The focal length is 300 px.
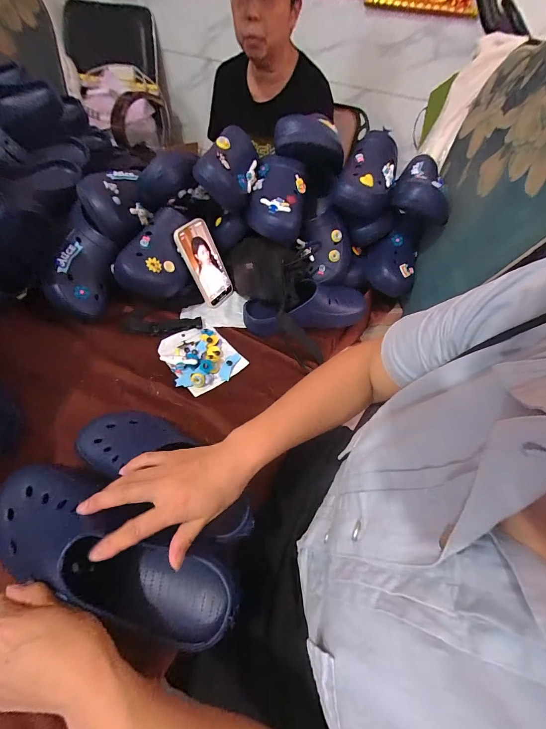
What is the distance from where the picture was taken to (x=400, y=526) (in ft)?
0.690

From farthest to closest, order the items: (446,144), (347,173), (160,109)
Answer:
(160,109) → (446,144) → (347,173)

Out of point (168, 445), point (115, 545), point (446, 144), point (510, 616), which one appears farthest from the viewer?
point (446, 144)

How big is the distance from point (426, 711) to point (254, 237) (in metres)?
0.642

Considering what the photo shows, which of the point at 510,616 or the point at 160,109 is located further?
the point at 160,109

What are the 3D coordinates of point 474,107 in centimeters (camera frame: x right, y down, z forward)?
(40.0, -50.9, 60.5)

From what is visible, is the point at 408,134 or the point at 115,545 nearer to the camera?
the point at 115,545

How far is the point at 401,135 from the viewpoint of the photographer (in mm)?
1390

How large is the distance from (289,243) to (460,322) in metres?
0.444

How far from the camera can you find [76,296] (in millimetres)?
559

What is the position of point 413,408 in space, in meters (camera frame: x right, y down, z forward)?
(0.112, 0.035, 0.242)

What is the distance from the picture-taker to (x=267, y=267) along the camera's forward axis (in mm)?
619

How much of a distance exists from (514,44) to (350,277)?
71.2 cm

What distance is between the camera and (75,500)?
33.4 cm

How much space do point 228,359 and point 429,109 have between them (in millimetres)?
1125

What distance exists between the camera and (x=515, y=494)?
0.140m

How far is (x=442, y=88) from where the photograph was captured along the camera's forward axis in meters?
0.969

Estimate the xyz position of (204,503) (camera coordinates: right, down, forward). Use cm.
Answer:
(-7.2, 14.5, 31.9)

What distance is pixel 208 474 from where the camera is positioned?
0.328 meters

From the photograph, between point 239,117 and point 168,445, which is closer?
point 168,445

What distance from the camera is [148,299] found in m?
0.612

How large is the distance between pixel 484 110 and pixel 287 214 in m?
0.416

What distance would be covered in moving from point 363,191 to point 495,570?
2.127 feet
